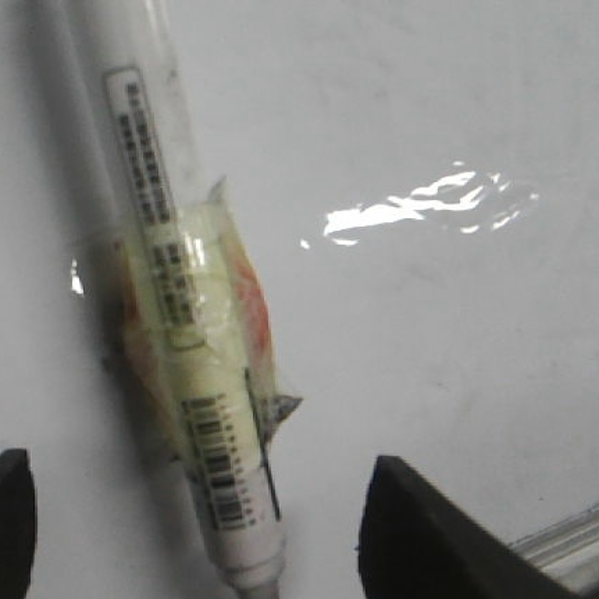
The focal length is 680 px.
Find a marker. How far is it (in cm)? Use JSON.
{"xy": [196, 330], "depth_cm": 10.8}
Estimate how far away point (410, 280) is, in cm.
15.4
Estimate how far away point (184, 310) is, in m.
0.108
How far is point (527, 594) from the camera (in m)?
0.075
